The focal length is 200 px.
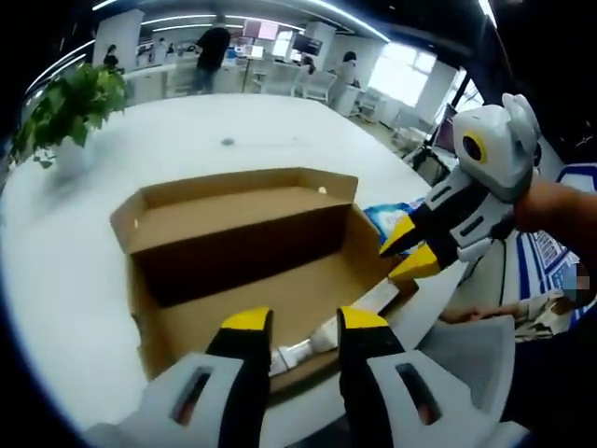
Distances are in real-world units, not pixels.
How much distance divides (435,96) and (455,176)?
16.258ft

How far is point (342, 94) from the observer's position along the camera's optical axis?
10.555 ft

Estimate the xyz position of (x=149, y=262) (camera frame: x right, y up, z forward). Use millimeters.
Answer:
(-159, -41, 151)

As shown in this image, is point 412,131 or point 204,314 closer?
point 204,314

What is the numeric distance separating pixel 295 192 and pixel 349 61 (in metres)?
3.62

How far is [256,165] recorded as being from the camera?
424 millimetres

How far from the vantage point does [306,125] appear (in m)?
0.69

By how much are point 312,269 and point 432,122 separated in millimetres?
4808

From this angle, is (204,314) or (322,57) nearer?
(204,314)

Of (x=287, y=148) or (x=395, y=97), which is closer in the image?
(x=287, y=148)

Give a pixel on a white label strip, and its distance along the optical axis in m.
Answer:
(308, 345), 0.188 m

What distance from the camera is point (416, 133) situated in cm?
197.1

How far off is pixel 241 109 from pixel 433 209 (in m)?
0.76

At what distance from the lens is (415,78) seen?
322.4 cm

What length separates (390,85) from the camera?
367.7cm

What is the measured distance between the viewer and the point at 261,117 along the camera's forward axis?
2.116 feet

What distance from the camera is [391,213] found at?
38.5cm

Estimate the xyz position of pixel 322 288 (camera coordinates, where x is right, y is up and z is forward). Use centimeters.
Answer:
(2.3, -9.4, 26.6)

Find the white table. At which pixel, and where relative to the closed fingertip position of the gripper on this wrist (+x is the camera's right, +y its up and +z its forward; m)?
[187,131], offset (-0.350, 0.320, 0.337)
